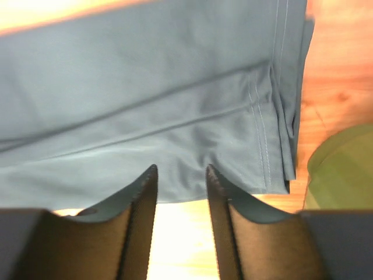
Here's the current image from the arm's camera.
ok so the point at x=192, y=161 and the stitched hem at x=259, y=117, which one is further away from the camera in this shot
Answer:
the point at x=192, y=161
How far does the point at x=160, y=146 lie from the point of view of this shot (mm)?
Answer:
239 millimeters
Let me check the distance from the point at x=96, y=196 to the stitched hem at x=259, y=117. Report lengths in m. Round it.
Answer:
0.21 meters
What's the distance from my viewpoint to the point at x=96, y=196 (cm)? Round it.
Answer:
28 centimeters
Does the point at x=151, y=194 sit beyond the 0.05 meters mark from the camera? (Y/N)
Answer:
Y
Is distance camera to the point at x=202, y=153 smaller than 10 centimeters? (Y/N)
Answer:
N
